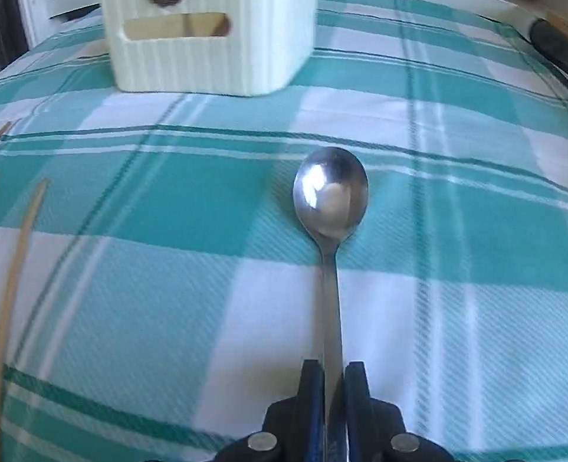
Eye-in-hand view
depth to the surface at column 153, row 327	5.3 in
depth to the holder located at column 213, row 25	8.7 in
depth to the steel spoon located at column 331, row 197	6.5 in
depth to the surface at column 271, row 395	4.6 in
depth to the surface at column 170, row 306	5.6 in
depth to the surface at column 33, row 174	8.3 in
